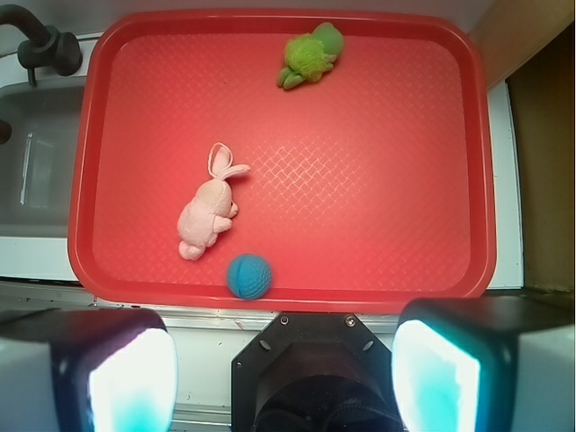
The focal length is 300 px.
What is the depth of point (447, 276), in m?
0.297
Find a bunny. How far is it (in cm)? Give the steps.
Location: (207, 217)
Opposite edges: (193, 196), (235, 216)
Span in pixels = √((235 − 193)² + (216 − 196)²) = 47 px
True span ≈ 4.5 cm
Distance from the camera = focal length × true span / span in pixels = 300 × 4.5 / 47 = 28.7 cm
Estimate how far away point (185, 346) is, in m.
0.304
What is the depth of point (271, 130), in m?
0.314
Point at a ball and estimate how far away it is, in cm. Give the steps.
Location: (247, 276)
Opposite edges: (227, 277), (272, 277)
Span in pixels = 272 − 227 = 45 px
True span ≈ 4.2 cm
Distance from the camera = focal length × true span / span in pixels = 300 × 4.2 / 45 = 28.0 cm
